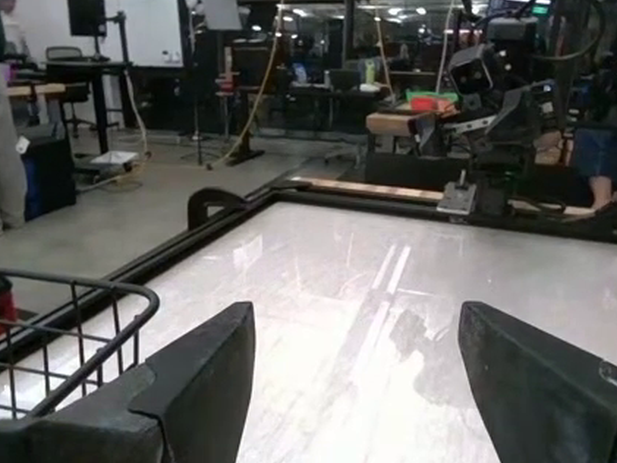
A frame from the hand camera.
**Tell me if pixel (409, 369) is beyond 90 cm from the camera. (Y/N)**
N.

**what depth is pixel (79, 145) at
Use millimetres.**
The depth is 4490 mm.

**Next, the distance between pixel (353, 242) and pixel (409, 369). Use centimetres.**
Just about 28.9 cm.

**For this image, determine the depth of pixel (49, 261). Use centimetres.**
Estimated at 260.1 cm.

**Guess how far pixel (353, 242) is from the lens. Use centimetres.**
It's about 66.5 cm away.

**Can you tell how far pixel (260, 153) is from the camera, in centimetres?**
Its depth is about 491.0 cm.

